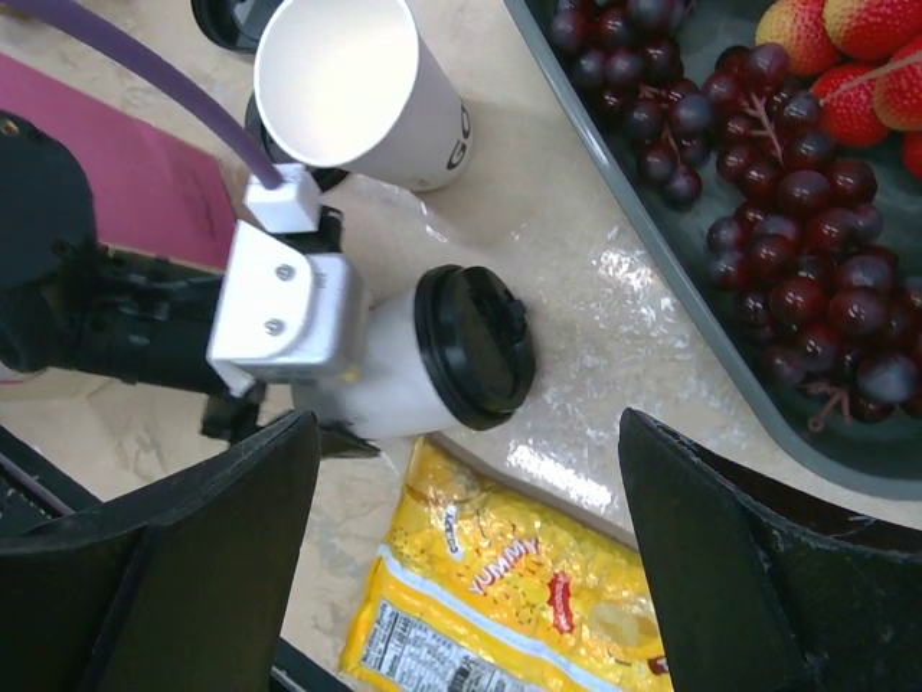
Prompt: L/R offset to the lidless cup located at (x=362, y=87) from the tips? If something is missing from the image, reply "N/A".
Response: Best guess: 4.9cm to the left.

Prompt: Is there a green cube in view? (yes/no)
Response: no

